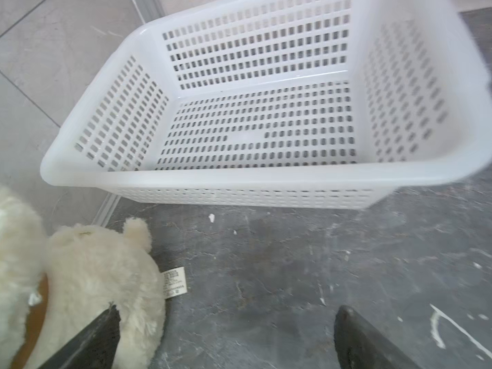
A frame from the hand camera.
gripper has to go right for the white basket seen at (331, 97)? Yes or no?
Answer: Yes.
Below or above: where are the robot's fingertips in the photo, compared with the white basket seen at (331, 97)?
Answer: Below.
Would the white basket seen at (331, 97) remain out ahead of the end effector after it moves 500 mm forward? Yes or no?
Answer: No.
